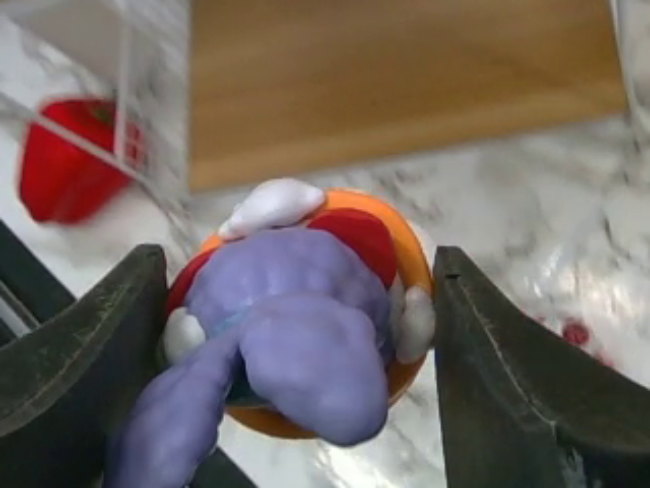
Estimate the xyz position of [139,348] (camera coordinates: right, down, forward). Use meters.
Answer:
(-0.026, 0.014, 0.113)

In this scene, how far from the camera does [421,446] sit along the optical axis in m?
0.461

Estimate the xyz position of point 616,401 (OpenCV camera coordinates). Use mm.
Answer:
(28, 15, 78)

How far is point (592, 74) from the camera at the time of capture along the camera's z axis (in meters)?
0.457

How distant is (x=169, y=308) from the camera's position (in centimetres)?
13.4

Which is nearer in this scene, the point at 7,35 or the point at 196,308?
the point at 196,308

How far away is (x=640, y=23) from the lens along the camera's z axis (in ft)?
1.526

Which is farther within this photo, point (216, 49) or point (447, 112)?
point (216, 49)

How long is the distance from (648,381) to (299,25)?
315 millimetres

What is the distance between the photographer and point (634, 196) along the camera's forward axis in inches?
17.52

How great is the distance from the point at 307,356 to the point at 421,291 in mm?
46

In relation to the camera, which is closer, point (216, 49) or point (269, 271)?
point (269, 271)

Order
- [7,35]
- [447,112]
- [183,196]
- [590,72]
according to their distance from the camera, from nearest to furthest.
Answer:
[590,72], [447,112], [183,196], [7,35]

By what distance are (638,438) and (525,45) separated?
44.5 cm

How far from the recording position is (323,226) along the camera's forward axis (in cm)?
14.6

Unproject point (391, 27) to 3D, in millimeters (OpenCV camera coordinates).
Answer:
(44, -143, 515)

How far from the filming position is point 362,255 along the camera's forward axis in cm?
14.3

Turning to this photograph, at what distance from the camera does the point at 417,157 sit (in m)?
0.501

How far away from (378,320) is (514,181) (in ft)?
1.175

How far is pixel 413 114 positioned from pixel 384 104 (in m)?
0.021

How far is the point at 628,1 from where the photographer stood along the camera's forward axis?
47.0 centimetres

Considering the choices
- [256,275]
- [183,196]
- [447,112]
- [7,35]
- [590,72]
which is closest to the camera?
[256,275]
